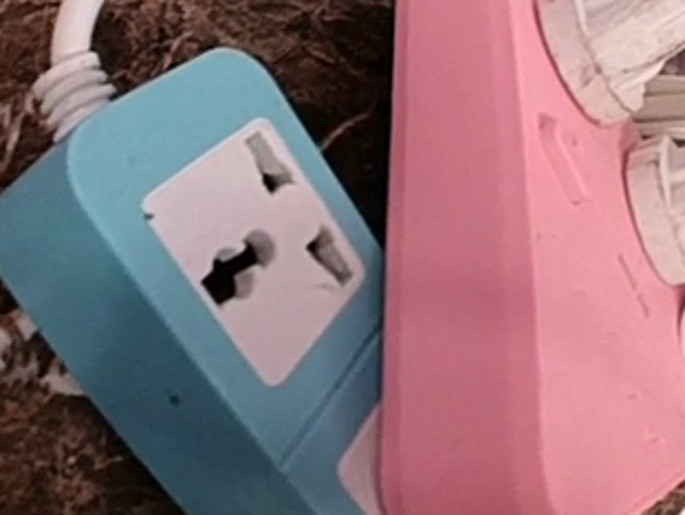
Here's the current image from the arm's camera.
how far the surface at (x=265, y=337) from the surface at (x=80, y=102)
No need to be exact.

~0.05 m.

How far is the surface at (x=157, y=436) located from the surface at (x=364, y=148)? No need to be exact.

~0.09 m.

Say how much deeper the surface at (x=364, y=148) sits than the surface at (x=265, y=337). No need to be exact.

~0.06 m.

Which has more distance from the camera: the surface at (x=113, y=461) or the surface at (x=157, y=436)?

The surface at (x=113, y=461).

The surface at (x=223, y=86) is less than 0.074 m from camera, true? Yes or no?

No.

